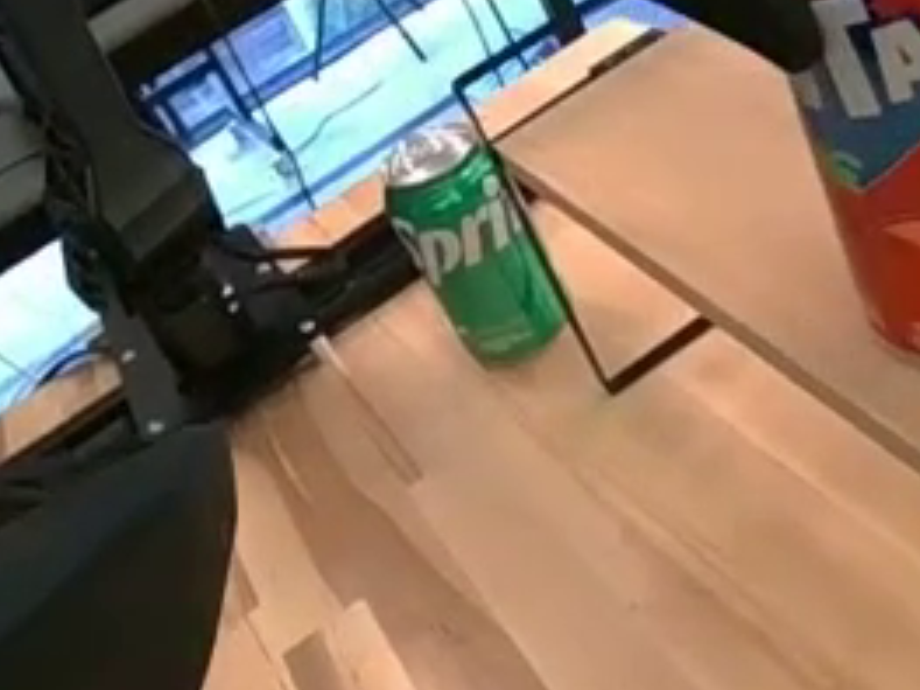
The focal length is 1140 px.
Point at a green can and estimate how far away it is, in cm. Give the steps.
Position in the image: (460, 225)
Opposite edges: (412, 135), (527, 356)
Apparent size = √((527 − 412)² + (356 − 135)²) = 249 px
Actual size ≈ 13.2 cm
Distance = focal length × actual size ÷ apparent size = 1140 × 13.2 ÷ 249 = 60.4 cm
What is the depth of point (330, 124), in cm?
324.5
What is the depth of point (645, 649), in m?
0.436
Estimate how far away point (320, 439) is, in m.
0.637
